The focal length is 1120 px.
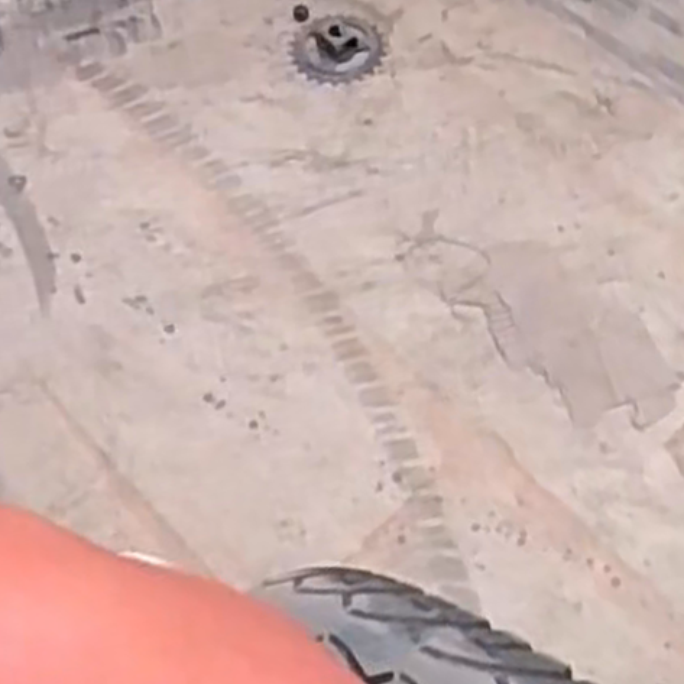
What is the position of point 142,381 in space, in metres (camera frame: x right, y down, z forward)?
(-0.147, 0.027, 0.866)

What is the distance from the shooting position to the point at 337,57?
102.1 cm

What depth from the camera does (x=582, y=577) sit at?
30.59 inches

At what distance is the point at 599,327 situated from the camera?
2.825ft

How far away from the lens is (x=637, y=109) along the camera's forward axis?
0.968 meters

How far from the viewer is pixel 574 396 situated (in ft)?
2.749

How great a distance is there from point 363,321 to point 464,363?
86mm

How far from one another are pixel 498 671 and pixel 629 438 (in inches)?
18.44

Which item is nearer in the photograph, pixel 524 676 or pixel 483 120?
pixel 524 676

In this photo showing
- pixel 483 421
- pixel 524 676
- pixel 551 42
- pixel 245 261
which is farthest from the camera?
pixel 551 42

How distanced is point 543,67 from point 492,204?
16.3 centimetres

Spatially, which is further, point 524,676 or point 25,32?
point 25,32

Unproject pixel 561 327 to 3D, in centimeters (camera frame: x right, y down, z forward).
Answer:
(17.1, -1.1, 86.2)

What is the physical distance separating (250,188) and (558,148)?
0.266 meters

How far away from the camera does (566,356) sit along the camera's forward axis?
85.2cm

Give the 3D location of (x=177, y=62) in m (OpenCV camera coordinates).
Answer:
(-0.149, -0.254, 1.024)

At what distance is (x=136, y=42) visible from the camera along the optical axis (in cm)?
103.0

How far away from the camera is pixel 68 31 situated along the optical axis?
3.408 feet

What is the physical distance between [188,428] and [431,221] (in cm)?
25.7

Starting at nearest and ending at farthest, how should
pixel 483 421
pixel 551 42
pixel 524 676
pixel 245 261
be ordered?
pixel 524 676 → pixel 483 421 → pixel 245 261 → pixel 551 42

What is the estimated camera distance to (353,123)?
977 mm

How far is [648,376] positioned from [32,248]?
0.499 m
